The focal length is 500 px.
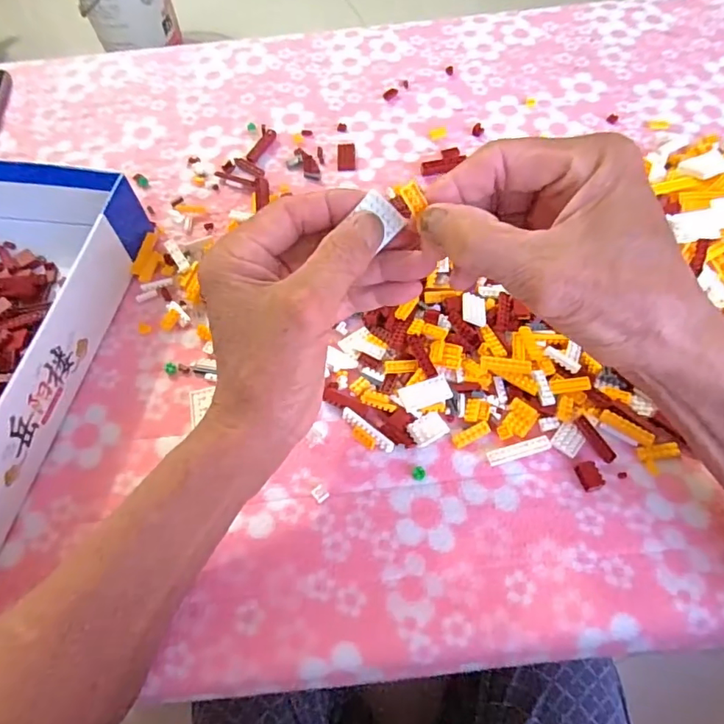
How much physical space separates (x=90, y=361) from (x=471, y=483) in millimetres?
274

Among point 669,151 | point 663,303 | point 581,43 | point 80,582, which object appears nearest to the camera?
point 663,303

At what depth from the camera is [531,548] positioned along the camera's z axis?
0.914 feet

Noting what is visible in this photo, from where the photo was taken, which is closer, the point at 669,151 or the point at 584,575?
the point at 584,575

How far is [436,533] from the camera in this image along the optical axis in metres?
0.285

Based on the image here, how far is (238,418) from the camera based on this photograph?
224 millimetres

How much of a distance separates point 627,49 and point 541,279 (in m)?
0.487

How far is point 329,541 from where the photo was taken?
0.286 m

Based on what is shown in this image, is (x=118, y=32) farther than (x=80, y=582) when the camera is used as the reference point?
Yes

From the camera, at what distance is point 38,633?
210 millimetres

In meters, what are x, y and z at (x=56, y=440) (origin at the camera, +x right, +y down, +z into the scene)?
(-0.200, 0.051, 0.325)

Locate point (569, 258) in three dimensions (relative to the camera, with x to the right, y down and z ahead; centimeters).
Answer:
(8.2, -4.1, 19.6)

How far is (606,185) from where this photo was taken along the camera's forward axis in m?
0.198

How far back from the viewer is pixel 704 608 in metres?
0.263

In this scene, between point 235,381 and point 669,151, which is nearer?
point 235,381

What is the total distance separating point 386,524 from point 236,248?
17.4cm

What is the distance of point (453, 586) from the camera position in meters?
0.271

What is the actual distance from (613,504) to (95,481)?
31.7 centimetres

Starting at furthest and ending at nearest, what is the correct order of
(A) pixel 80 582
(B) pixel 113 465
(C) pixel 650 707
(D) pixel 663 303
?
(C) pixel 650 707 → (B) pixel 113 465 → (A) pixel 80 582 → (D) pixel 663 303

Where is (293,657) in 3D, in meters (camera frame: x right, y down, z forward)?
(-0.036, 0.154, 0.258)

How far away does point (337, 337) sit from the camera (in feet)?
1.165

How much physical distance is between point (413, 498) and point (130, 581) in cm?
15.5

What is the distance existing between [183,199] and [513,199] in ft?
1.021
